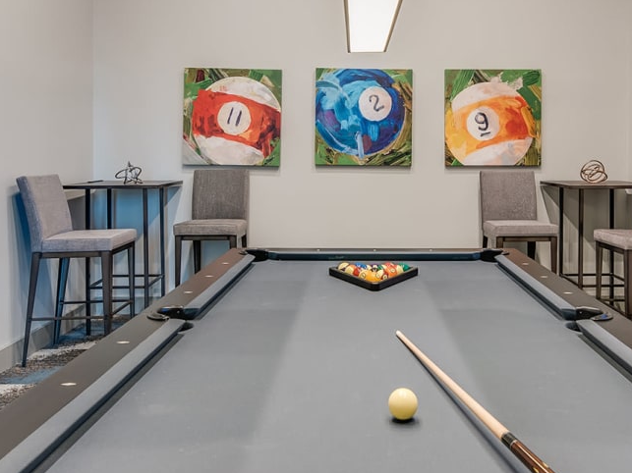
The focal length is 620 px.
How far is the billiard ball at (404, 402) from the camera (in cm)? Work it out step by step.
Edge pixels: (402, 387), (402, 422)
True size ~ 6.3 cm
Size in pixels = 422 - 387 = 35 px
Depth = focal length * true size / size in pixels = 620 * 6.3 / 35 = 111.6 cm
